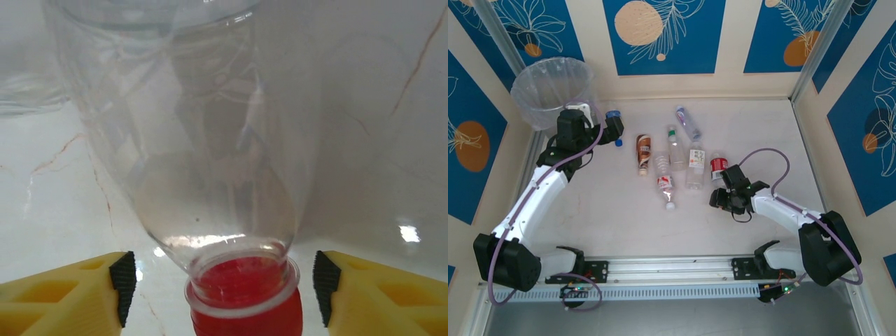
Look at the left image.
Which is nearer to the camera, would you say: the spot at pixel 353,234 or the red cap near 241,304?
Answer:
I'd say the red cap near 241,304.
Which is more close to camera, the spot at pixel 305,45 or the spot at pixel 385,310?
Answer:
The spot at pixel 385,310, by the look of it.
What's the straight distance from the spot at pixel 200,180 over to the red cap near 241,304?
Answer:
roughly 5.1 centimetres
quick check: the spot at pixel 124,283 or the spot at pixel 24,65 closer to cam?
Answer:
Should be the spot at pixel 124,283.
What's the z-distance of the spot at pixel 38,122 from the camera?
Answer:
Maybe 12.6 centimetres.
